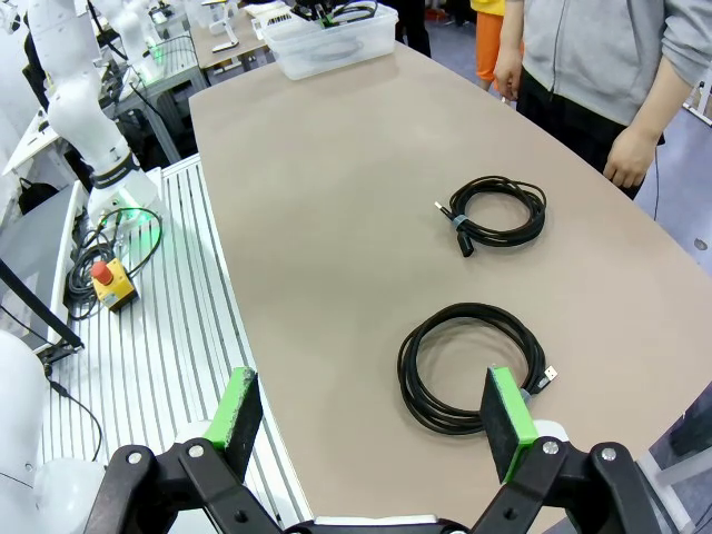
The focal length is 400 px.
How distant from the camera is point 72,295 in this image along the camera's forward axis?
2.508 feet

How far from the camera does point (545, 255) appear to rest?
1.607 feet

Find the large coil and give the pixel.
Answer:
(470,365)

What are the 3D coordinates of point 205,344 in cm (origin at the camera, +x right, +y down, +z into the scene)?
(-26.7, 12.3, 66.1)

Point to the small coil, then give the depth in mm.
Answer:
[501,213], 546 mm

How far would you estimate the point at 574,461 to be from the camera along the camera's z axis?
3.45 inches

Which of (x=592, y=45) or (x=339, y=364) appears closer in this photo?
(x=339, y=364)

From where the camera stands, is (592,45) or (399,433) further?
(592,45)

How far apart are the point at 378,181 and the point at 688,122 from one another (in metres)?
2.861

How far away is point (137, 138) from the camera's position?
2164 mm

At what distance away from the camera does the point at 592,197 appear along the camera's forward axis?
54.0 centimetres

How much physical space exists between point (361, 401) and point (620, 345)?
30.9cm

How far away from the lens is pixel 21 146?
164.7 centimetres

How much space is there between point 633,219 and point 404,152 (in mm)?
393

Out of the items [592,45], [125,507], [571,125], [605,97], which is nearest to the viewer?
[125,507]

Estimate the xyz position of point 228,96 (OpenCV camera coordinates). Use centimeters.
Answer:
(-33.7, -46.3, 94.0)

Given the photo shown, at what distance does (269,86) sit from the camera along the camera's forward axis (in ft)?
3.052

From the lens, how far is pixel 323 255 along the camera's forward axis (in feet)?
1.791

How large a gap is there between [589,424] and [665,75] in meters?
0.592
